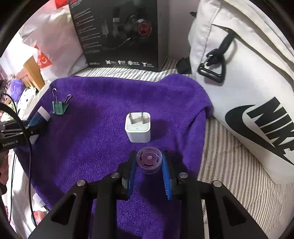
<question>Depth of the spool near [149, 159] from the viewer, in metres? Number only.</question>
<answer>0.109</answer>
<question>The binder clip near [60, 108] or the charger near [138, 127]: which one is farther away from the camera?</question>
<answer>binder clip</answer>
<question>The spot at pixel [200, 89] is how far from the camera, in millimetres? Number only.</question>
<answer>126</answer>
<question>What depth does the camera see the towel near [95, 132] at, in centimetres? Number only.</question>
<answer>15.2</answer>
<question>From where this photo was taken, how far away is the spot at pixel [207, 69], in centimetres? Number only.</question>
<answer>10.4</answer>
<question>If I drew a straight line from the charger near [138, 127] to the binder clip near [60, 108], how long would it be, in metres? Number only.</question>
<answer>0.175</answer>
